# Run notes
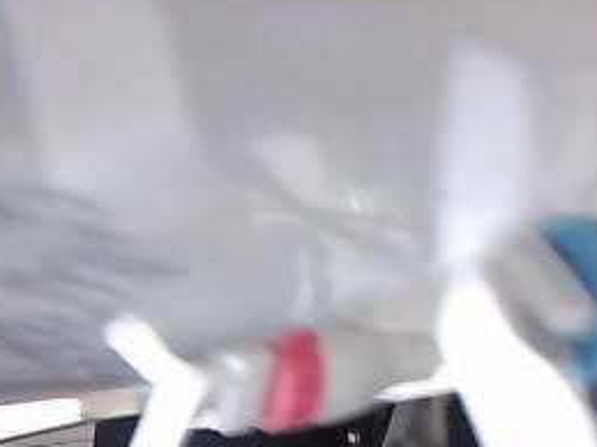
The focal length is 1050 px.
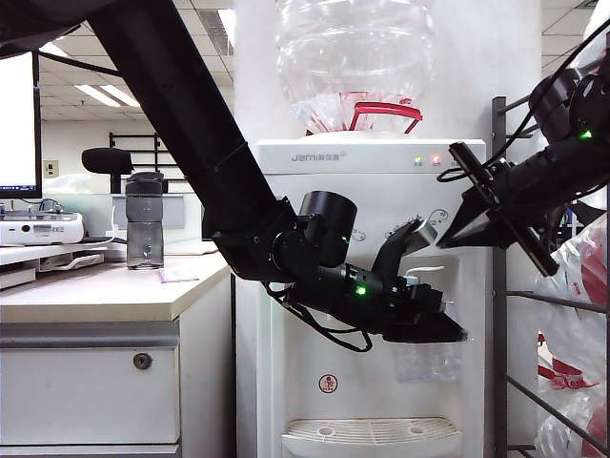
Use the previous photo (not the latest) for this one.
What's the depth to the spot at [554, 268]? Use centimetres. 14.6
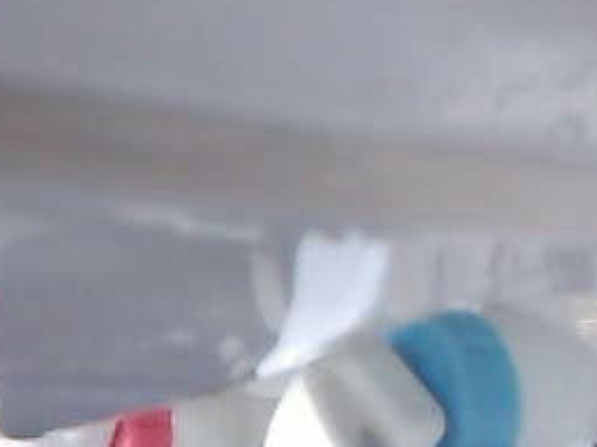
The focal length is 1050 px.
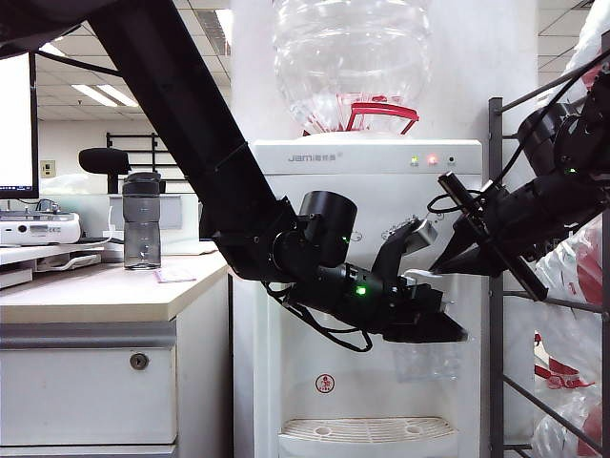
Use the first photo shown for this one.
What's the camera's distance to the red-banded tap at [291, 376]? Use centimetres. 23.7
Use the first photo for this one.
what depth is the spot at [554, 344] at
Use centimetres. 14.2
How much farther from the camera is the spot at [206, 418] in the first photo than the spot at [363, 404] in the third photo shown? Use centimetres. 11.5
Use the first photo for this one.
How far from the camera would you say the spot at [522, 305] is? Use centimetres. 14.0
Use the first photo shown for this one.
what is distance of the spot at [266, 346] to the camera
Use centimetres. 23.7
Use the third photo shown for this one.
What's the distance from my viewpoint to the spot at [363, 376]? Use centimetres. 12.7
